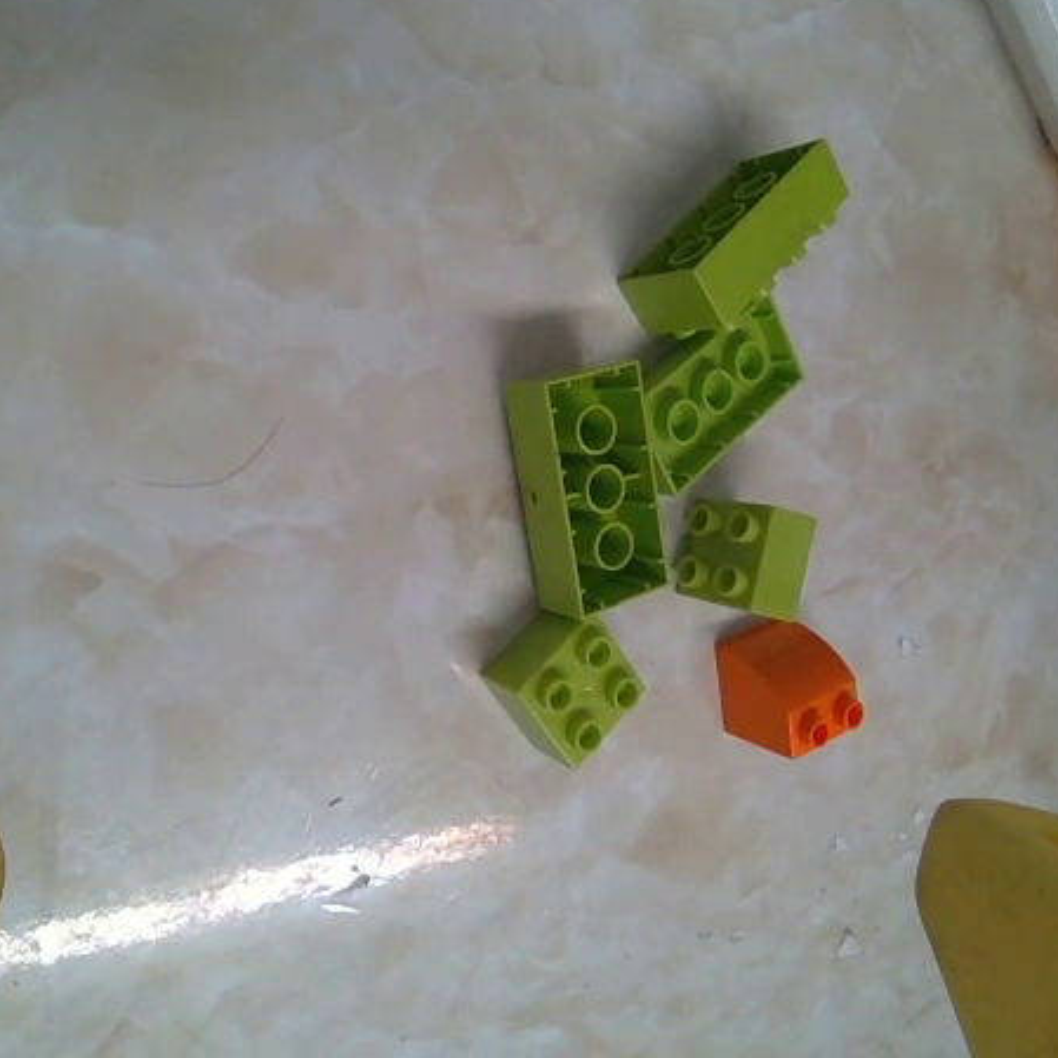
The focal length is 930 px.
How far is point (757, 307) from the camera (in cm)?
28.2
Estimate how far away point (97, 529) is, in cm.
20.5
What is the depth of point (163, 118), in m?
0.203
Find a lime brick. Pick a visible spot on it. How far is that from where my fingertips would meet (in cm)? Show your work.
Where the fingertips would meet: at (461, 838), depth ≈ 9.4 cm
Lime brick: at (743, 234), depth ≈ 24.9 cm
Forward = object depth - fingertip depth = 24.9 - 9.4 = 15.5 cm
Right of the fingertips ≈ 7.7 cm
Down from the fingertips ≈ -10.6 cm
Total distance = sqrt(forward^2 + right^2 + down^2) = sqrt(15.5^2 + 7.7^2 + (-10.6)^2) = 20.3 cm
